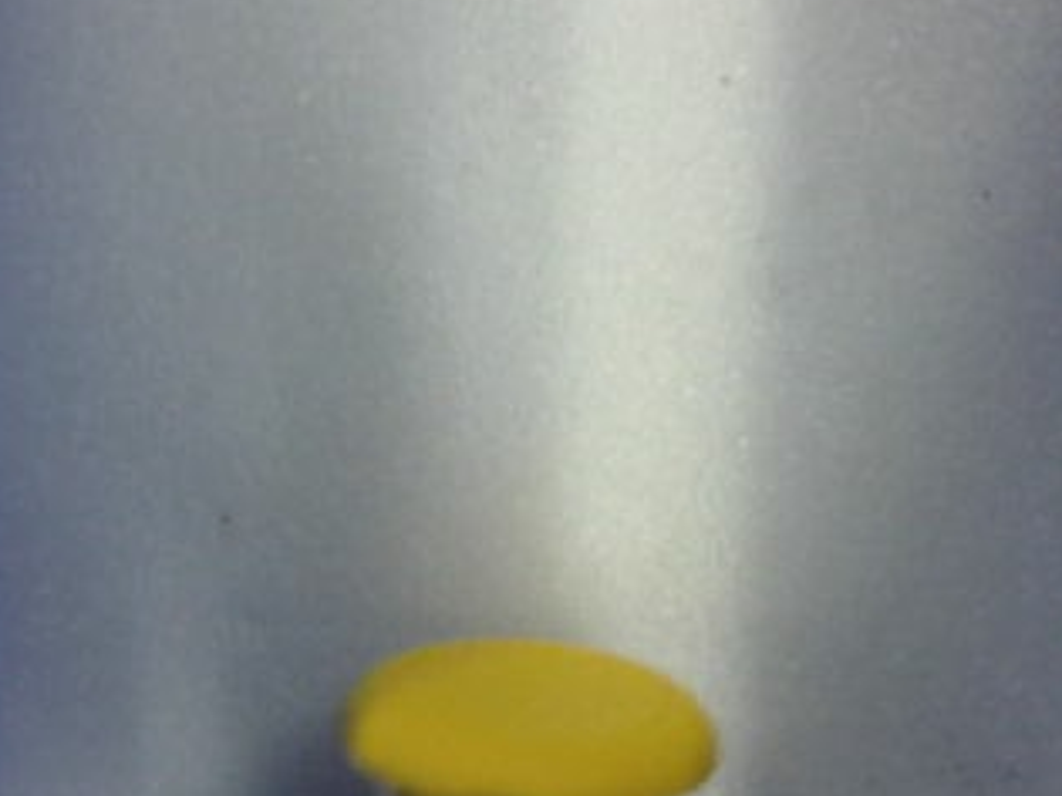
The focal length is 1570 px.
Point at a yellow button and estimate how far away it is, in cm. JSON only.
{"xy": [504, 740], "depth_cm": 16.5}
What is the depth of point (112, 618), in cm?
18.5
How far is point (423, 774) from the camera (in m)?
0.160
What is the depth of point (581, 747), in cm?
16.7
